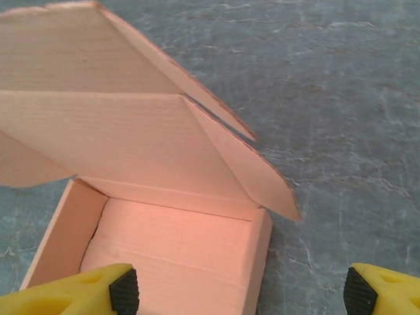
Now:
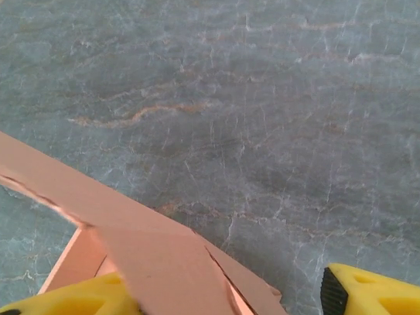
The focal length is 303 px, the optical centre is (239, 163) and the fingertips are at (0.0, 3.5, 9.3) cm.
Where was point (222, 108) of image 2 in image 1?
[205, 78]
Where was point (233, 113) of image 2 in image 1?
[217, 81]
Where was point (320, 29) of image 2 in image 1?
[295, 3]
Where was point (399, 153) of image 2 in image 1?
[374, 105]
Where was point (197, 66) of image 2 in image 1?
[179, 43]
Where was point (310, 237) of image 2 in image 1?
[295, 185]
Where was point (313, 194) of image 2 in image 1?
[296, 147]
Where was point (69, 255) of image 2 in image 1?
[61, 216]
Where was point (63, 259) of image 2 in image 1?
[54, 224]
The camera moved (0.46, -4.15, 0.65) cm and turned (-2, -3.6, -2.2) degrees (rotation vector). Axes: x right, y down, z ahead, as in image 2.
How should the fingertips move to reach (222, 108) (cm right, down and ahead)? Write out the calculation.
Same point in image 1: (205, 78)
Lens distortion: small
Without the rotation = (205, 78) rotated by (2, 3.6, 2.2) degrees = (227, 66)
Disparity in y = 66 − 108 = -42 px
Pixels from centre = 66 − 163 = -97 px
Depth = (focal length × move down − pixels from centre × move ahead) / disparity = (303 × (-4.15) − (-97) × 0.65) / (-42) = (-1257.45 − (-63.05)) / (-42) = -1194.4 / (-42) = 28.4 cm
Right of the camera = (x − centre x) × depth / focal length = (222 − 239) × 28.4 / 303 = -1.6 cm
Down from the camera = (y − centre y) × depth / focal length = (108 − 163) × 28.4 / 303 = -5.2 cm
From the fingertips = (right, down, depth) − fingertips = (-1.6, -5.2, 28.4) − (0.0, 3.5, 9.3) = (-1.6, -8.7, 19.1) cm
Between the fingers? no
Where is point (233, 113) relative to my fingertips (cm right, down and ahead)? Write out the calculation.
Same point in image 1: (217, 81)
Lens distortion: small
Without the rotation = (217, 81) rotated by (2, 3.6, 2.2) degrees = (239, 69)
Disparity in y = 69 − 113 = -44 px
Pixels from centre = 69 − 163 = -94 px
Depth = (focal length × move down − pixels from centre × move ahead) / disparity = (303 × (-4.15) − (-94) × 0.65) / (-44) = (-1257.45 − (-61.1)) / (-44) = -1196.35 / (-44) = 27.2 cm
Right of the camera = (x − centre x) × depth / focal length = (233 − 239) × 27.2 / 303 = -0.5 cm
Down from the camera = (y − centre y) × depth / focal length = (113 − 163) × 27.2 / 303 = -4.5 cm
From the fingertips = (right, down, depth) − fingertips = (-0.5, -4.5, 27.2) − (0.0, 3.5, 9.3) = (-0.5, -8.0, 17.9) cm
Between the fingers? no
